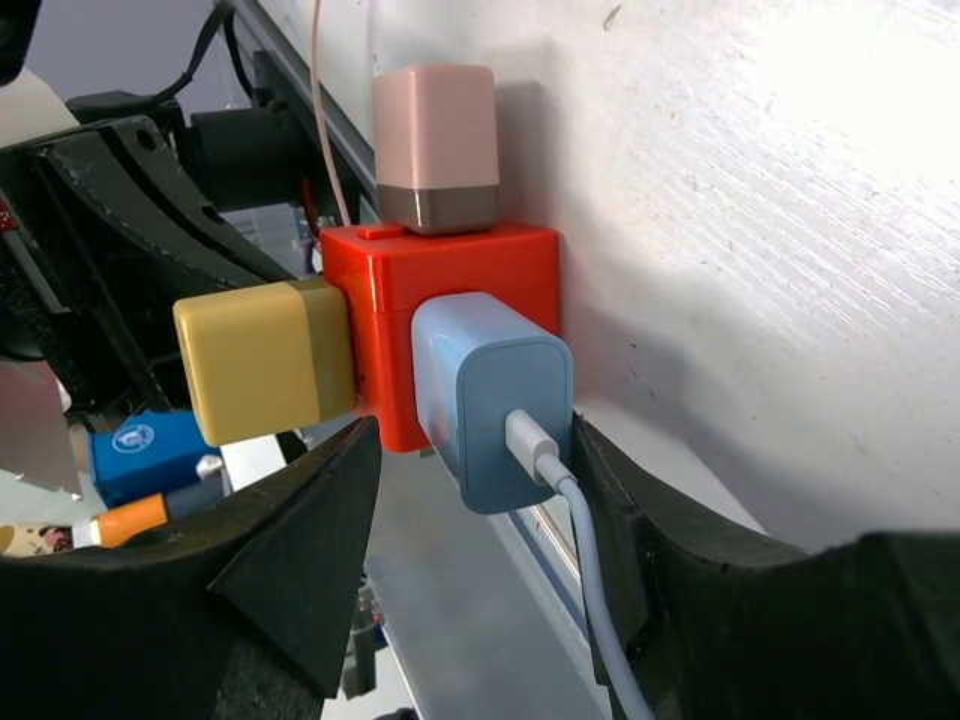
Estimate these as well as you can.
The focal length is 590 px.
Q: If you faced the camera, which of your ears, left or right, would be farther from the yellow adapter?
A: Left.
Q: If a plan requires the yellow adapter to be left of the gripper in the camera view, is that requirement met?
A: Yes.
